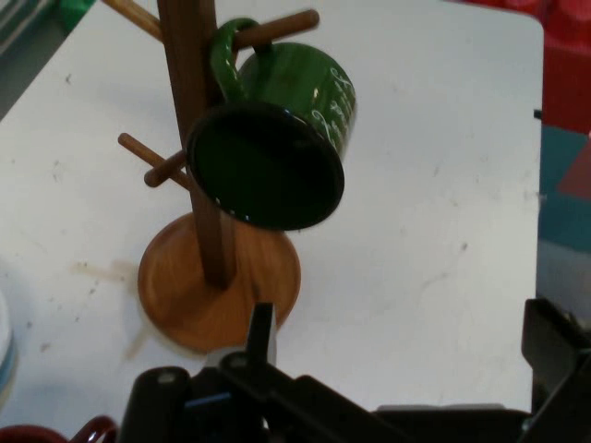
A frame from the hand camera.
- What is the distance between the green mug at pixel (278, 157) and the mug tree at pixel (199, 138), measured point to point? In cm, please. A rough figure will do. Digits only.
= 4
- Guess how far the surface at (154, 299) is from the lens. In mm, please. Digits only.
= 494
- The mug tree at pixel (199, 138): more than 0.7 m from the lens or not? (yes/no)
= no
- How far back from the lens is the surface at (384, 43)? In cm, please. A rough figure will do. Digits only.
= 72
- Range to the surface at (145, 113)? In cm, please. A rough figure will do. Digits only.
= 64
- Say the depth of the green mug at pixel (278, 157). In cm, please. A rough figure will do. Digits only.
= 31
